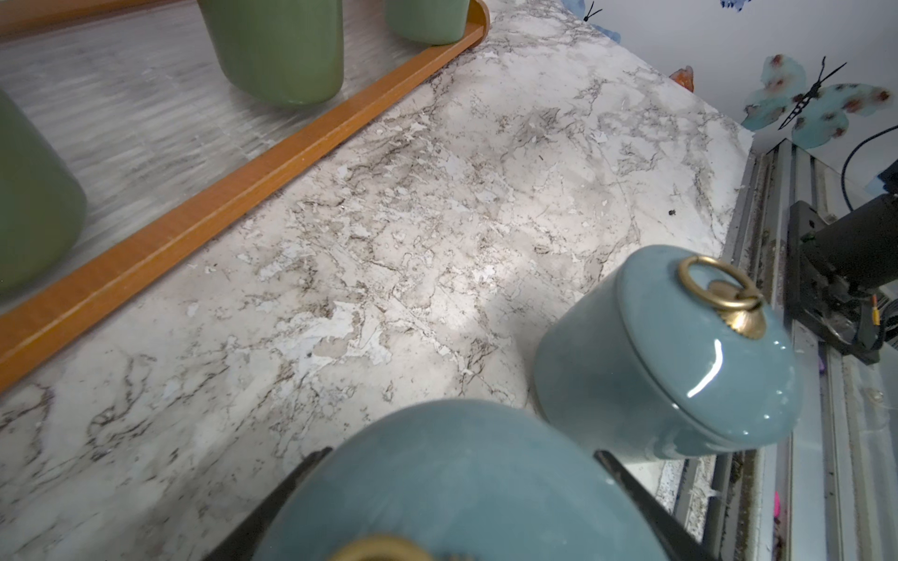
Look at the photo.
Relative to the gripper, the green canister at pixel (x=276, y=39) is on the left.
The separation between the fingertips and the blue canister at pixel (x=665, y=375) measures 7 cm.
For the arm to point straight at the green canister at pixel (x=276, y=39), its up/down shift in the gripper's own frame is 12 cm up.
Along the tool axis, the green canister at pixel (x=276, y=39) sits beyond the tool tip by 14 cm.
